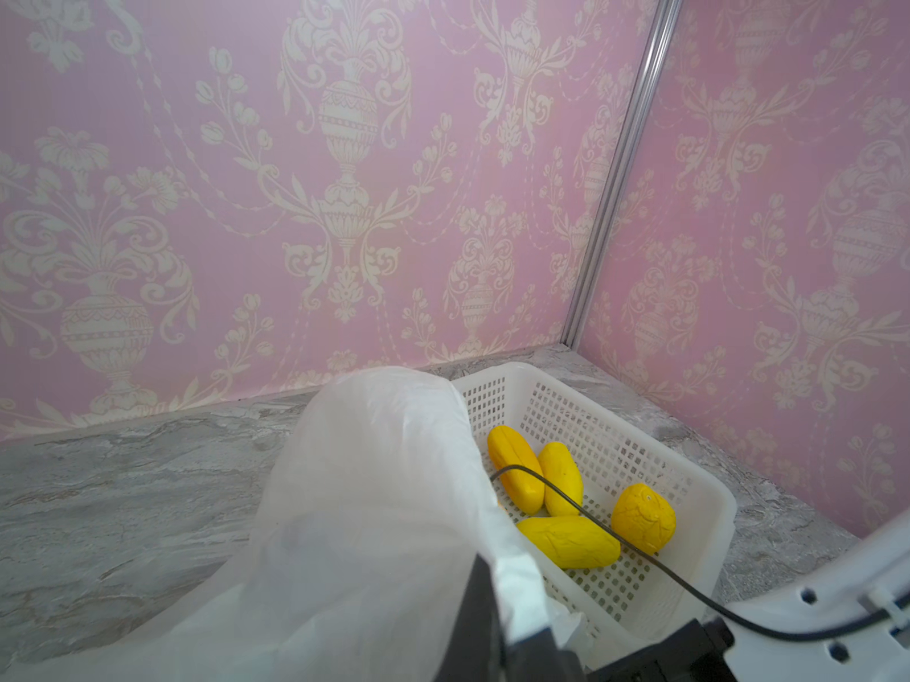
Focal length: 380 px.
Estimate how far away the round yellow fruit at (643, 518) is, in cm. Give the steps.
Actual size ≈ 6.3 cm
Opposite edges: (628, 540), (660, 496)
Apparent size = √((660 − 628)² + (540 − 496)²) = 54 px
Distance = focal length × actual size / apparent size = 380 × 6.3 / 54 = 44.3 cm
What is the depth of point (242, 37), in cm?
44.0
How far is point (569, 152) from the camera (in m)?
0.804
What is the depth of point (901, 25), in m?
0.545
